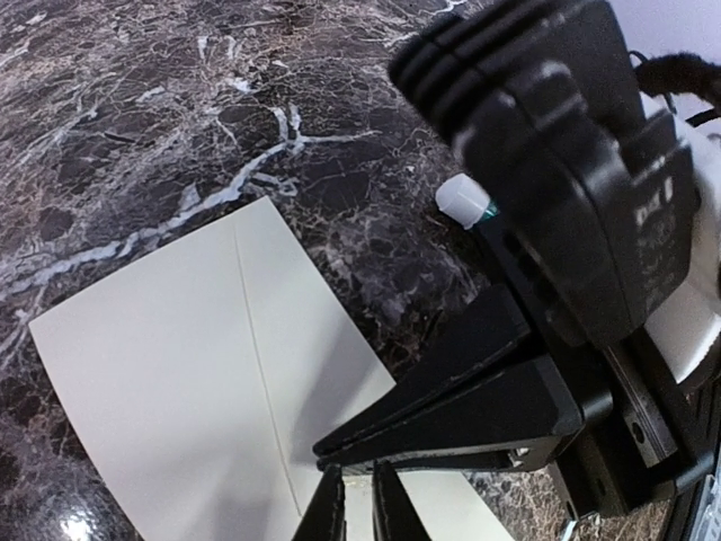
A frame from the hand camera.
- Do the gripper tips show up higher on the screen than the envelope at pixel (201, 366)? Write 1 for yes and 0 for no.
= 0
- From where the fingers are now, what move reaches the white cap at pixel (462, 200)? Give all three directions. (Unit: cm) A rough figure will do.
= right: 5 / up: 5 / forward: 11
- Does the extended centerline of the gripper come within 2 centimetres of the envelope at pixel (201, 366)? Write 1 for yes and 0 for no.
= 0
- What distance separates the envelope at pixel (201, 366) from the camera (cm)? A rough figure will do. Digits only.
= 12
